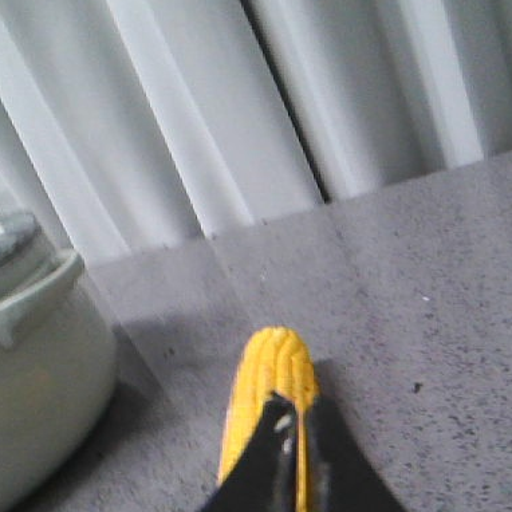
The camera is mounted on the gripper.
Does nudging the corn on its left side, as the camera sees it, move it farther or closer, relative to the pot handle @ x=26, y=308?
=> farther
Would pulling the pot handle toward the corn mean dragging it to the left in the image?
=> no
